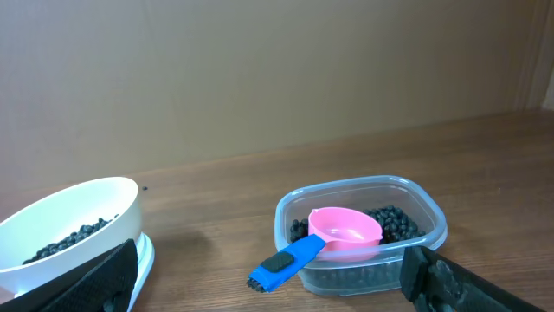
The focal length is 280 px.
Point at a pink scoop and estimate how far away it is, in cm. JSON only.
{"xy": [349, 230], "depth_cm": 30.1}
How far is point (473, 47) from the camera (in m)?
0.53
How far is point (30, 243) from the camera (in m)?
0.35
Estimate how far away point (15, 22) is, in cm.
51.9
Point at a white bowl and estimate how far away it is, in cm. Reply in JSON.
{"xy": [102, 198], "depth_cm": 40.1}
